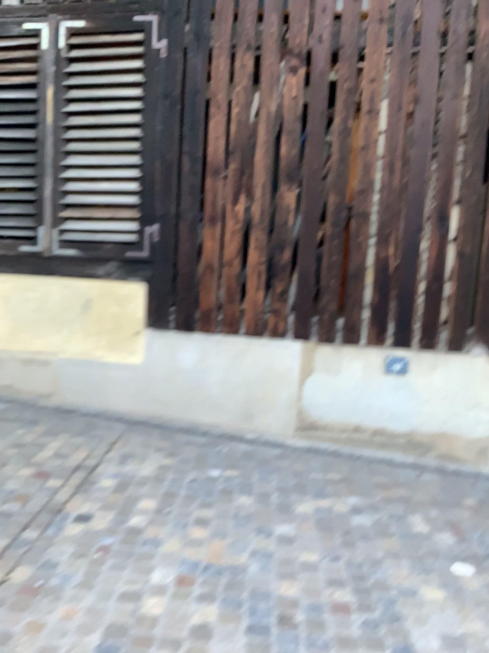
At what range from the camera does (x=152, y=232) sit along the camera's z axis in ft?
14.1

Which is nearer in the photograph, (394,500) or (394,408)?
(394,500)

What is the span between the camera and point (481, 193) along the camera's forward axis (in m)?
3.97

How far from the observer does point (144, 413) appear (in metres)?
4.45

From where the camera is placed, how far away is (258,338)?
427cm

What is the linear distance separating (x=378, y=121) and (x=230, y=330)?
1.74m

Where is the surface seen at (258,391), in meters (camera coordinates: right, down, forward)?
(0.10, 0.47, 4.31)

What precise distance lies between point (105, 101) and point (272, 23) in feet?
4.18

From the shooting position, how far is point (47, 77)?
4.32m

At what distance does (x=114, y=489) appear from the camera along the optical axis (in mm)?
3237

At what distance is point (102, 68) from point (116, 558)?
3.30 meters

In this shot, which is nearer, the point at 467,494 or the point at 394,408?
the point at 467,494

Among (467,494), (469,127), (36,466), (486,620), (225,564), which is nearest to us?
(486,620)

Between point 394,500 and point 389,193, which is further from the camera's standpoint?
point 389,193

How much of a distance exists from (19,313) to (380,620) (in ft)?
11.3

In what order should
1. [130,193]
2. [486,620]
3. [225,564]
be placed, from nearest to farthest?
[486,620], [225,564], [130,193]

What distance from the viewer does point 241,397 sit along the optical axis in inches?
171

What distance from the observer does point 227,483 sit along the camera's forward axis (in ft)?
11.5

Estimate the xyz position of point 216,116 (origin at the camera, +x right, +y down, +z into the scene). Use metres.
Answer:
(-0.19, -1.45, 4.15)

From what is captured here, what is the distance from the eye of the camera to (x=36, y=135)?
173 inches

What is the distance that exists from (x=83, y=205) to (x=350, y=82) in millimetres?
2061

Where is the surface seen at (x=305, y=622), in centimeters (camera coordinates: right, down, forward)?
(23, 110, 223)

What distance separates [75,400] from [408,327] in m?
2.51
